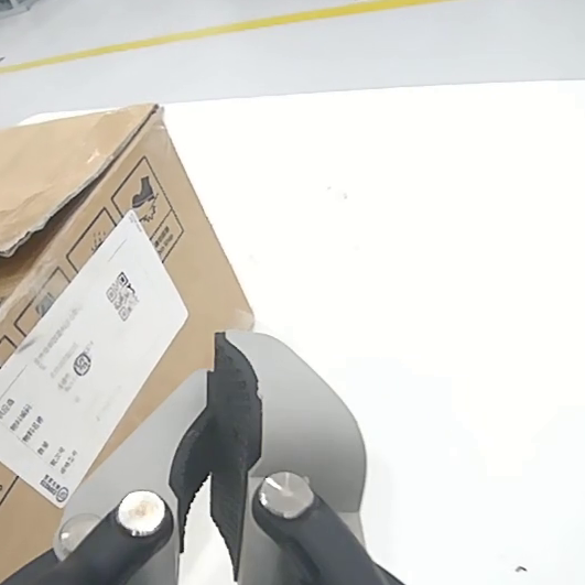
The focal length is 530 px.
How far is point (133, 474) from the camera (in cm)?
9.7
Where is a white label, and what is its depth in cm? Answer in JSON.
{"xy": [76, 376], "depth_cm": 24.5}
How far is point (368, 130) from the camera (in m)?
0.470
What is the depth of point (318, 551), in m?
0.078
